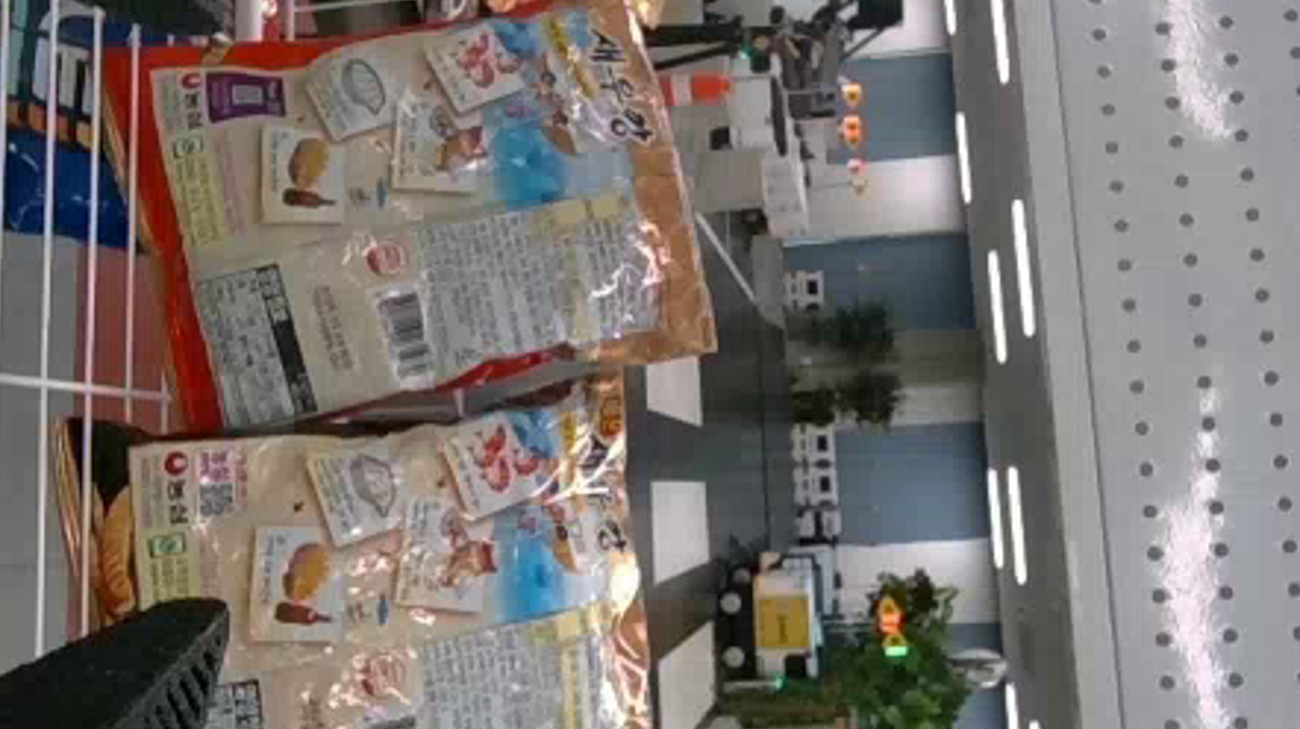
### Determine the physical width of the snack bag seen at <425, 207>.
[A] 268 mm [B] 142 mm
B

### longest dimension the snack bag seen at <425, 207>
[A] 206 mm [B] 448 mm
A

